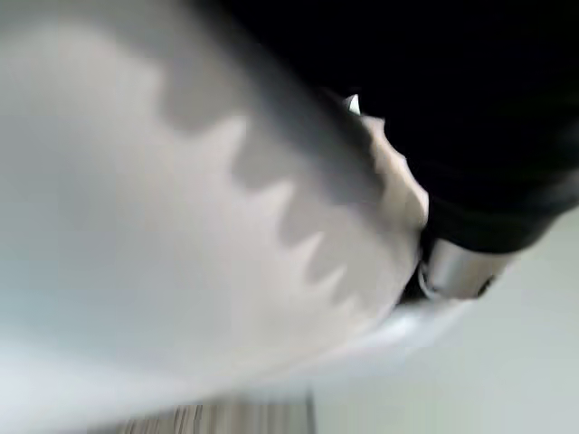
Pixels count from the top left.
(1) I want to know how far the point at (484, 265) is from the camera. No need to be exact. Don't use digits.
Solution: Eight centimetres.
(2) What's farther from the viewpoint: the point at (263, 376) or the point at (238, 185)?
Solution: The point at (263, 376).
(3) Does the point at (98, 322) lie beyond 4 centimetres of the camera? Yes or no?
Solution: Yes.
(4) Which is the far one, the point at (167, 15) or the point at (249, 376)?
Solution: The point at (249, 376).
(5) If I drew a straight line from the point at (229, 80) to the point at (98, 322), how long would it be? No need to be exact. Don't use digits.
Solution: Five centimetres.
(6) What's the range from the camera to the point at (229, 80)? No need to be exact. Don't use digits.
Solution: Five centimetres.
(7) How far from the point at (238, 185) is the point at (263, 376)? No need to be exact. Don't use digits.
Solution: Five centimetres.
